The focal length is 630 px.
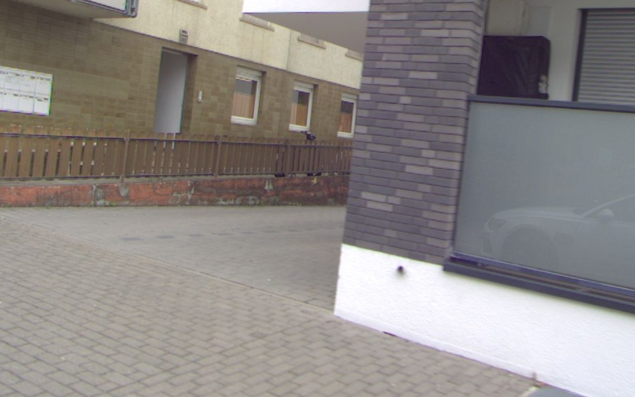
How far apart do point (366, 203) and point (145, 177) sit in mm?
6678

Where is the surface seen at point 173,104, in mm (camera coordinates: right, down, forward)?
(-3262, -2083, 14826)

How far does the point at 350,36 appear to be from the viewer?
348 inches

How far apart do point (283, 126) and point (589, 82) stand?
38.4 feet

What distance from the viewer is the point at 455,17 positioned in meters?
4.49

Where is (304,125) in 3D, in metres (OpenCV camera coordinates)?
(-0.34, -2.00, 17.95)

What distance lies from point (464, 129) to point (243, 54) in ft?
37.4

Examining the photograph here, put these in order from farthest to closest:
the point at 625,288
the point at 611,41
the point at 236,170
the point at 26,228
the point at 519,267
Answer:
1. the point at 236,170
2. the point at 26,228
3. the point at 611,41
4. the point at 519,267
5. the point at 625,288

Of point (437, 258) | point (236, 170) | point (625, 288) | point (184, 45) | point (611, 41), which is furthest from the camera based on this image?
point (184, 45)

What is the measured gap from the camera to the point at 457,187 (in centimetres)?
454

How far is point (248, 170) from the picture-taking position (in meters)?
12.9

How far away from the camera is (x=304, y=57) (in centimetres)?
1709

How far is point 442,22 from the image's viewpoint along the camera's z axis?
4538mm

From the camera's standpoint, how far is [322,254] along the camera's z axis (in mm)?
7751

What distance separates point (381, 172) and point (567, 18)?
2483 millimetres

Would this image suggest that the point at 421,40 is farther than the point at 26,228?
No

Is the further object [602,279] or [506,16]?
[506,16]

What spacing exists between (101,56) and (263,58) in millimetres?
4468

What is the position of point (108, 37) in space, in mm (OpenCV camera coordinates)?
(-3946, -2964, 12338)

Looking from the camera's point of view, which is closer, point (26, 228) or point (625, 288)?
point (625, 288)

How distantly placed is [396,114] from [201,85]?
10.2 meters

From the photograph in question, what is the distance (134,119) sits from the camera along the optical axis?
1308 centimetres

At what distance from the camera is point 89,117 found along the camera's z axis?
12.3 metres
